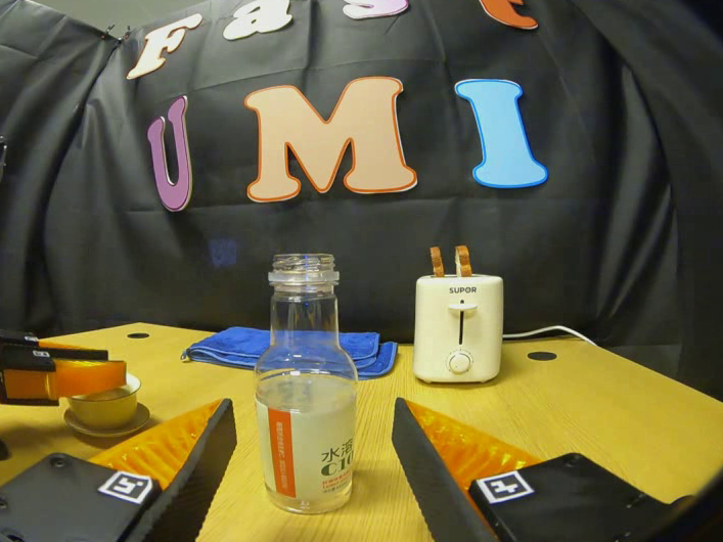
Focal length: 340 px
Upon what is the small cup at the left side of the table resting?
A saucer
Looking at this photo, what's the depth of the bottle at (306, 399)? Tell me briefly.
Roughly 160 millimetres from the viewpoint.
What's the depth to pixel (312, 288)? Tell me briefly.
Somewhere near 174 millimetres.
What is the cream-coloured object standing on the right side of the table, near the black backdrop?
It is a toaster.
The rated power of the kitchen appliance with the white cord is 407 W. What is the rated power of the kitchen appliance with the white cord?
407 W
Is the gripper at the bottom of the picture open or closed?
Open
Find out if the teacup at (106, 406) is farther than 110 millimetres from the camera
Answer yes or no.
Yes.
